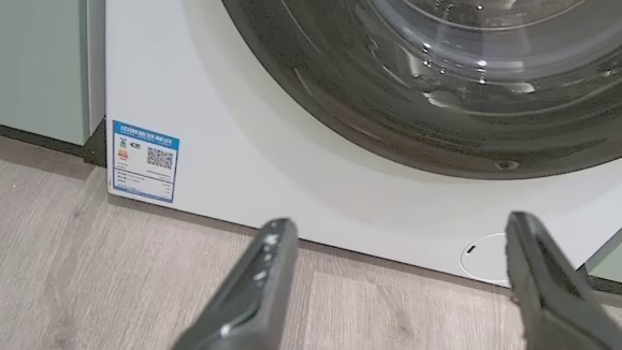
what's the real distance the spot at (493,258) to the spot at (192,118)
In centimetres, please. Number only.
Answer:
40.6
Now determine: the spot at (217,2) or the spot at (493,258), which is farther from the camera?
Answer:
spot at (493,258)
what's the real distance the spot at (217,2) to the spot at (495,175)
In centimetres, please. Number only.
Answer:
30.5
